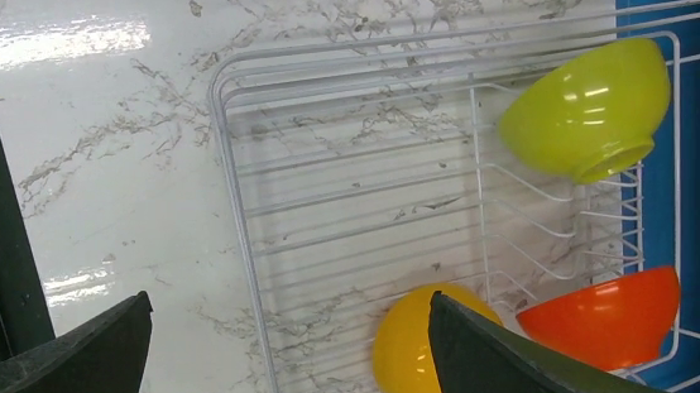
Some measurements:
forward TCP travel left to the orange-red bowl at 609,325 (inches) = 4
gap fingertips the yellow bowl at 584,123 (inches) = 10
